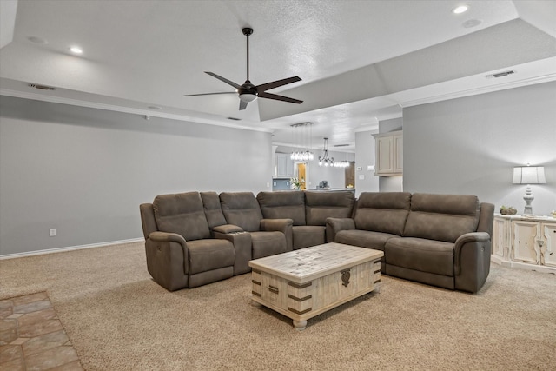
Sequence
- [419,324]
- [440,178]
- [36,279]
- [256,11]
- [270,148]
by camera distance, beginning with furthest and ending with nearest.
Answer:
[270,148], [440,178], [36,279], [256,11], [419,324]

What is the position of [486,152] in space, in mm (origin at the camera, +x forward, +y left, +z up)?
(4738, -3379, 536)

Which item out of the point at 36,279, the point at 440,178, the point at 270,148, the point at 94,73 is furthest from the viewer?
the point at 270,148

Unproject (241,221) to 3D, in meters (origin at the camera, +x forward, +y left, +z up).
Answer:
(4.42, 0.56, -0.54)

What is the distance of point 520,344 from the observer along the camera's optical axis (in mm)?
2146

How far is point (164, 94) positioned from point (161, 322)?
13.4 feet

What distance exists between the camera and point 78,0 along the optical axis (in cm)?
277

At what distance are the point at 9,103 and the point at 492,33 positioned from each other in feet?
23.2

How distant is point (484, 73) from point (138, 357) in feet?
16.6

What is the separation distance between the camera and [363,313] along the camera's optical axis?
8.73ft

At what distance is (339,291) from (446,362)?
3.18ft

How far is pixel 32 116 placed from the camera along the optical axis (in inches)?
193

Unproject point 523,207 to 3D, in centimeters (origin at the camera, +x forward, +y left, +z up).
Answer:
(441, -371, -33)

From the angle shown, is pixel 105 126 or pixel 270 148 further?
pixel 270 148

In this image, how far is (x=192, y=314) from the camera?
8.78 feet

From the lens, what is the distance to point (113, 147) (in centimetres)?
571

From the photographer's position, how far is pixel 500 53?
3732mm

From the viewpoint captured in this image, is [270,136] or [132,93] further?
[270,136]

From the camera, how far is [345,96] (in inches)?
210

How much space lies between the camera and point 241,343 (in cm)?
218

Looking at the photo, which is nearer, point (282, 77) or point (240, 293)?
point (240, 293)

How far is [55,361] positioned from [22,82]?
4269mm

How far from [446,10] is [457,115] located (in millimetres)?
2632
